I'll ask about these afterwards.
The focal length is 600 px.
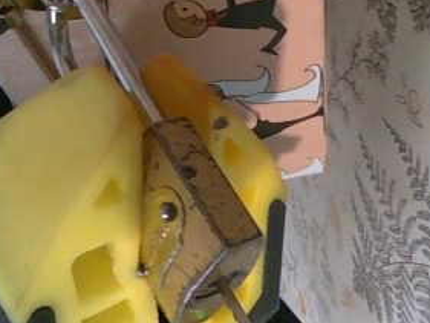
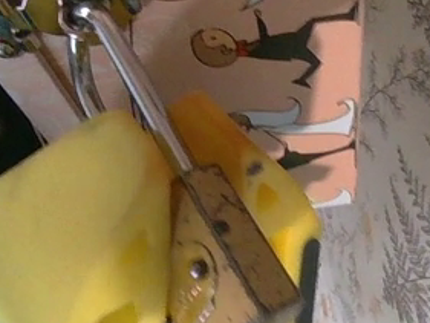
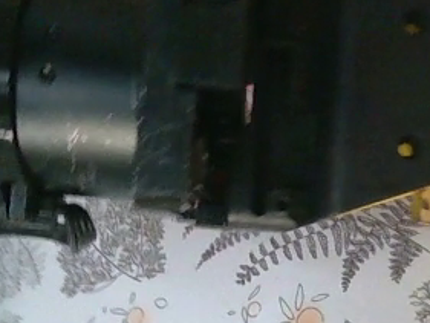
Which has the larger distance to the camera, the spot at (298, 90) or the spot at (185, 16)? The spot at (298, 90) is further away.
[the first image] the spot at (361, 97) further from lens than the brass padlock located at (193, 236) yes
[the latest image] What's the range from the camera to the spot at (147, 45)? I'd say 0.110m.
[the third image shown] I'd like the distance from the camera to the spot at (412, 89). It's 0.128m away.
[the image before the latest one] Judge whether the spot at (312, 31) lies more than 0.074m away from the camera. yes
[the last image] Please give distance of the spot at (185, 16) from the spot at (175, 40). The distance is about 0.005m.
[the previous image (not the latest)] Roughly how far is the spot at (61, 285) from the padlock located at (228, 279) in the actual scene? Approximately 0.024m.
